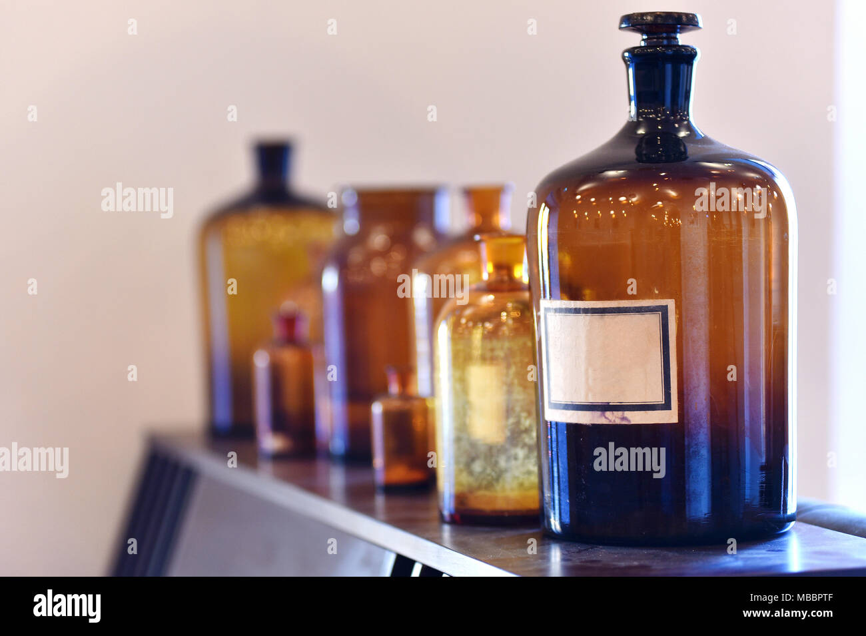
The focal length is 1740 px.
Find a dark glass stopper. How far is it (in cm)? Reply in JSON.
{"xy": [660, 26], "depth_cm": 126.5}
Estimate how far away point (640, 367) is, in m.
1.231
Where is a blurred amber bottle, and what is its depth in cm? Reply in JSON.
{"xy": [256, 280], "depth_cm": 196.9}
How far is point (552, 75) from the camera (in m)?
2.174
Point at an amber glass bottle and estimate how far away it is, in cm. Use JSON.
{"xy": [665, 324], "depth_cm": 122.9}
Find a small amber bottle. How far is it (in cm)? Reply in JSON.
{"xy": [488, 395], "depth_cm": 134.6}
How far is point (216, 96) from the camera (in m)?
2.294
